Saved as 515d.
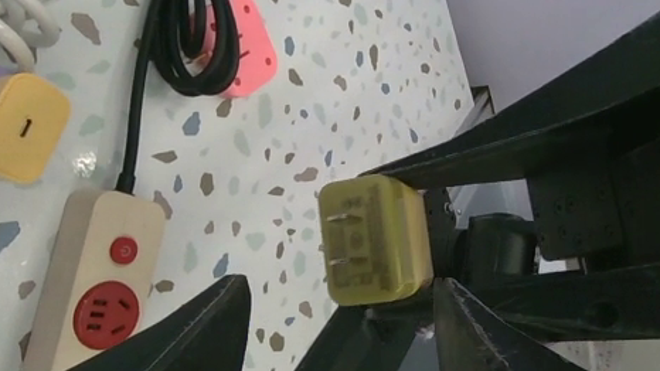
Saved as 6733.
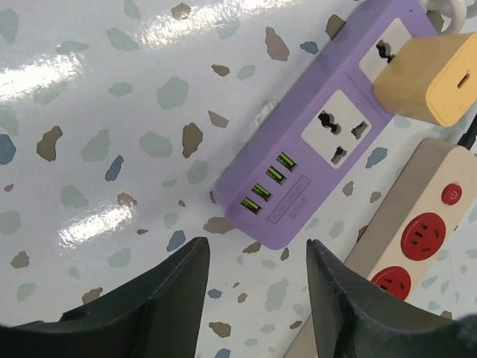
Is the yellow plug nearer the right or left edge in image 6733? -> right
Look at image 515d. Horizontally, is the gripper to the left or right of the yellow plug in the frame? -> right
